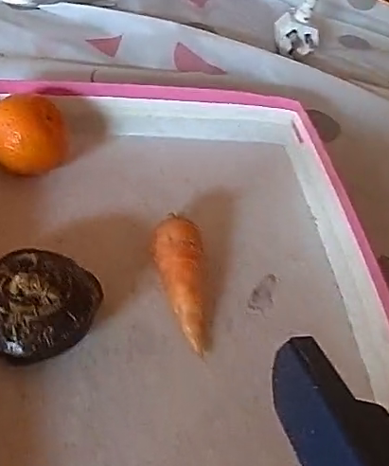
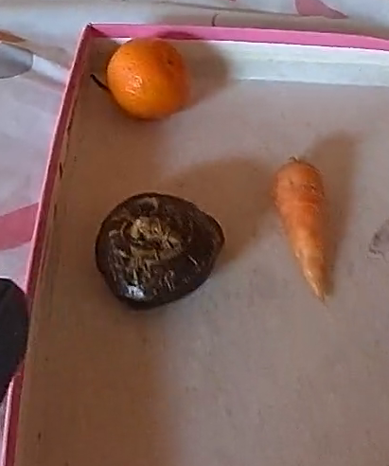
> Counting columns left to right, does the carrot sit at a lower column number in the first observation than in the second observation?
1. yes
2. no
1. yes
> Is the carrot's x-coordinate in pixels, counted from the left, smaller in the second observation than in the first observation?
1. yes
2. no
2. no
